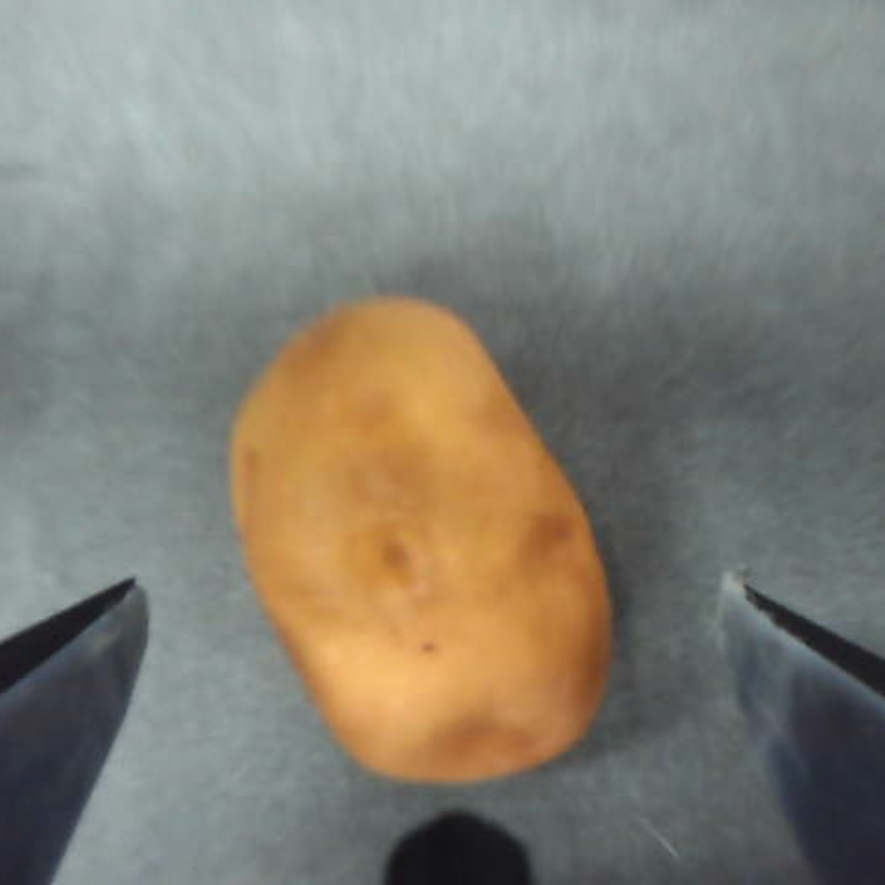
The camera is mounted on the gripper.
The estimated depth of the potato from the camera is 5.2in.
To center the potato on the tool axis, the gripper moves 0.2in left and 0.3in up.
